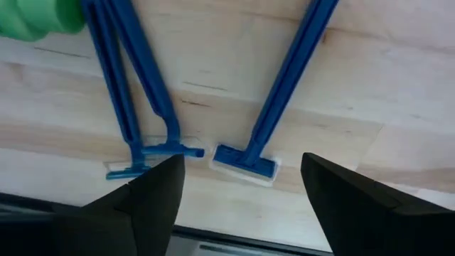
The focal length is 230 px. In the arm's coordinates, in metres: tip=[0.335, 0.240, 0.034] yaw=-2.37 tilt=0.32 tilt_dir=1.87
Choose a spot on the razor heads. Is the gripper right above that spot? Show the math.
Razor heads: pixel (244, 163)
Spot straight below the gripper: (252, 129)
Gap right in the picture ~ -0.004 m
Gap up in the picture ~ -0.026 m
Picture right, in the arm's axes = (cos(yaw), sin(yaw)) = (cos(-2.37), sin(-2.37)) = (-0.717, -0.697)
Picture up, in the arm's axes = (-sin(yaw), cos(yaw)) = (0.697, -0.717)
Move = gap right * picture right + gap up * picture up = -0.004 * (-0.717, -0.697) + (-0.026) * (0.697, -0.717) = (-0.015, 0.021) m
New position = tip + move = (0.335, 0.240) + (-0.015, 0.021) = (0.320, 0.261) m
Length of the move = sqrt((-0.015)**2 + 0.021**2) = 0.026 m
Lined up (within 0.02 m)? 0.026 >= 0.02, so no
